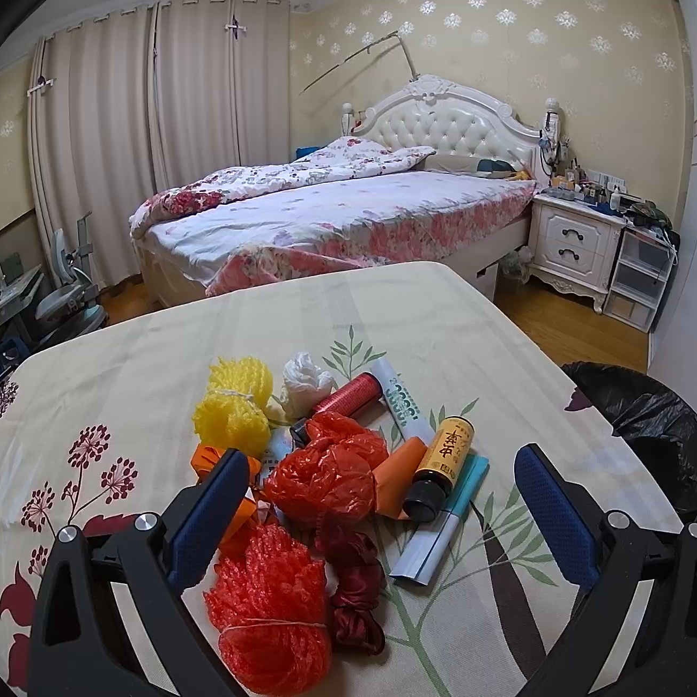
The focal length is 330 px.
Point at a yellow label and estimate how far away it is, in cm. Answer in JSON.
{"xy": [449, 449], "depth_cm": 18.2}
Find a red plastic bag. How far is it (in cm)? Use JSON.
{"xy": [327, 475], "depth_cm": 15.2}
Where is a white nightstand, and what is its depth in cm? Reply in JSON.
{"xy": [571, 241], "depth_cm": 149.3}
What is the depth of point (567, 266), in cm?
158.3
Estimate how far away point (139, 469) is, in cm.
19.3
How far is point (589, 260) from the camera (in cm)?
147.8
